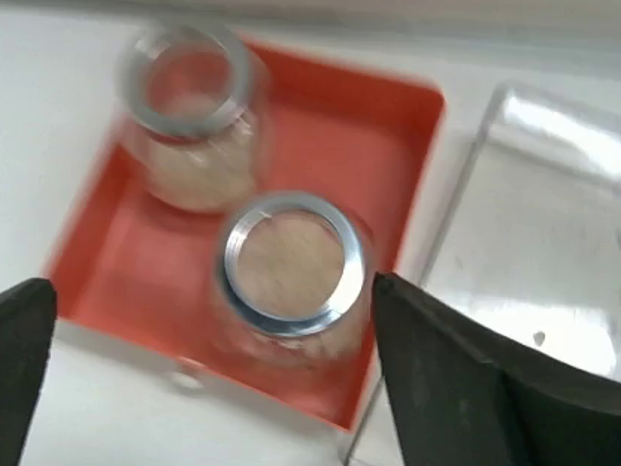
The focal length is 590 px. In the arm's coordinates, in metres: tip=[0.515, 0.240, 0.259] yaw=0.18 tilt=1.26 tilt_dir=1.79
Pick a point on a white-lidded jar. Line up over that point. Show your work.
White-lidded jar: at (191, 73)
Where the gripper would land: (272, 381)
Offset right in the picture ≈ -0.031 m
Offset up in the picture ≈ 0.145 m
Picture right, in the arm's axes = (cos(yaw), sin(yaw)) = (cos(0.18), sin(0.18)) = (0.984, 0.179)
Picture up, in the arm's axes = (-sin(yaw), cos(yaw)) = (-0.179, 0.984)
Move = offset right · picture right + offset up · picture up = -0.031 · (0.984, 0.179) + 0.145 · (-0.179, 0.984) = (-0.056, 0.137) m
Goal = tip + move = (0.515, 0.240) + (-0.056, 0.137) = (0.459, 0.377) m
Length of the move = √((-0.056)² + 0.137²) = 0.148 m
Lined up to begin with (within 0.02 m)? 0.148 ≥ 0.02, so no
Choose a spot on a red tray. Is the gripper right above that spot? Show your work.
Red tray: at (354, 132)
Where the gripper would land: (272, 381)
Offset right in the picture ≈ 0.061 m
Offset up in the picture ≈ 0.160 m
Picture right, in the arm's axes = (cos(yaw), sin(yaw)) = (cos(0.18), sin(0.18)) = (0.984, 0.179)
Picture up, in the arm's axes = (-sin(yaw), cos(yaw)) = (-0.179, 0.984)
Move = offset right · picture right + offset up · picture up = 0.061 · (0.984, 0.179) + 0.160 · (-0.179, 0.984) = (0.031, 0.168) m
Goal = tip + move = (0.515, 0.240) + (0.031, 0.168) = (0.546, 0.408) m
Length of the move = √(0.031² + 0.168²) = 0.171 m
Lined up (within 0.02 m)? 0.171 ≥ 0.02, so no
